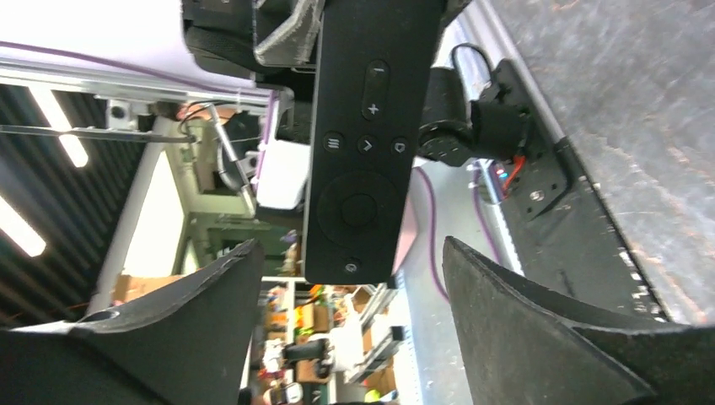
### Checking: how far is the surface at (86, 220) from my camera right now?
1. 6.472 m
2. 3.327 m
2. 3.327 m

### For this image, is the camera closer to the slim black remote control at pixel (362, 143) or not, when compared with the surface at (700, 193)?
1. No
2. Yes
2. Yes

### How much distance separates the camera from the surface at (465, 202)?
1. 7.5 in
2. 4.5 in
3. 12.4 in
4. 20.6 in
4. 20.6 in

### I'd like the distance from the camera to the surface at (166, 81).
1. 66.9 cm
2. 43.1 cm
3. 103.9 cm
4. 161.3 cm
1. 66.9 cm

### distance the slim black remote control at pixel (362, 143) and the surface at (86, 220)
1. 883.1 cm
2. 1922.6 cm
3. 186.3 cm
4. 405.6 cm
4. 405.6 cm

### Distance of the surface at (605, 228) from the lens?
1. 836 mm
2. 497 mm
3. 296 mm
3. 296 mm

